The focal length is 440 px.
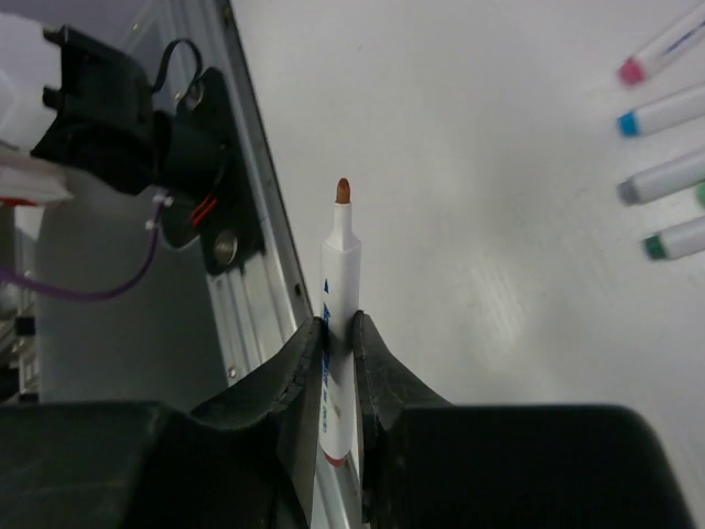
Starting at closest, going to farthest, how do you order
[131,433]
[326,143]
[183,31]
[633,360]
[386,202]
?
[131,433] → [633,360] → [386,202] → [326,143] → [183,31]

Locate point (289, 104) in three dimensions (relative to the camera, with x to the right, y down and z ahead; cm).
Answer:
(-5.2, -13.1, 34.7)

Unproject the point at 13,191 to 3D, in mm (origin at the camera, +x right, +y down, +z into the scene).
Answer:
(-430, -97, 543)

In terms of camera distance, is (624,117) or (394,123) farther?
(394,123)

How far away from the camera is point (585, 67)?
0.218m

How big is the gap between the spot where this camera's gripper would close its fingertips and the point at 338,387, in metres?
0.022

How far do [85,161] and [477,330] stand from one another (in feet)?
0.897

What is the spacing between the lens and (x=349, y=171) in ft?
0.993

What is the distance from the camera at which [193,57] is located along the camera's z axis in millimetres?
433

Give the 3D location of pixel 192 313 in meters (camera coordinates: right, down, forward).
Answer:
(-0.148, 0.042, 0.396)

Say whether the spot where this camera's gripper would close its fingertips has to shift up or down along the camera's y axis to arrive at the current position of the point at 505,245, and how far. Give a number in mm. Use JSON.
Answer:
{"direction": "up", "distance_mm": 31}

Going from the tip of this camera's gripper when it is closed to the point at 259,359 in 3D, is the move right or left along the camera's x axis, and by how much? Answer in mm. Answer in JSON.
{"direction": "left", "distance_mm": 68}

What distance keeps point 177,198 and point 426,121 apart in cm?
23.2

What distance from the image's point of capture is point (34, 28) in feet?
0.856

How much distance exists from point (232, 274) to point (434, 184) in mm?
188

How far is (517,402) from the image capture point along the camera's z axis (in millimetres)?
222

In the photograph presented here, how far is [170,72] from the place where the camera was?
45.6 centimetres

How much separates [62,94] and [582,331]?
322 millimetres

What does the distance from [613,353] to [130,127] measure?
31.4 centimetres

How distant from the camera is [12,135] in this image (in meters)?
0.255

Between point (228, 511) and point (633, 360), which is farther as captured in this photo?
point (633, 360)

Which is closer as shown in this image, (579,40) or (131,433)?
(131,433)

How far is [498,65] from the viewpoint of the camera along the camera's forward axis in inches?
9.66

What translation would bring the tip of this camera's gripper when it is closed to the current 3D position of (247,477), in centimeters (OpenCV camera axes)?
(-0.8, 0.7, -9.5)

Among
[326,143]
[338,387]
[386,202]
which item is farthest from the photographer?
[326,143]

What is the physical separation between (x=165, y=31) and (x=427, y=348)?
453mm

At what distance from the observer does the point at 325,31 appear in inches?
12.99
